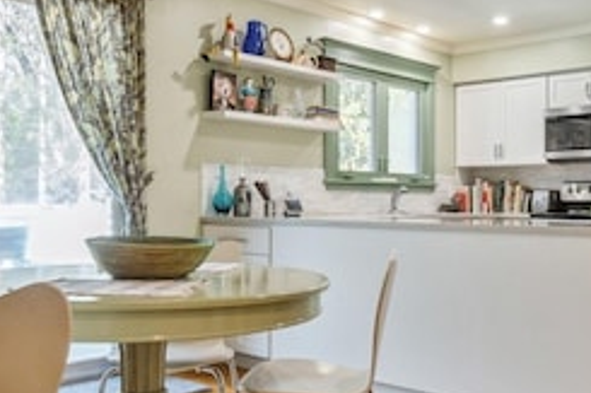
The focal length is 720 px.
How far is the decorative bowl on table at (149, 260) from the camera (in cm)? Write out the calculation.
Opposite edges: (88, 248), (213, 248)
True size ≈ 36.8 cm
Apparent size = 213 - 88 = 125 px
Depth = focal length * true size / apparent size = 720 * 36.8 / 125 = 212.0 cm
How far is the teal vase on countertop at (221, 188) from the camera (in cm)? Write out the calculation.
Opposite edges: (222, 165), (222, 216)
True size ≈ 31.5 cm
Apparent size = 216 - 165 = 51 px
Depth = focal length * true size / apparent size = 720 * 31.5 / 51 = 444.7 cm
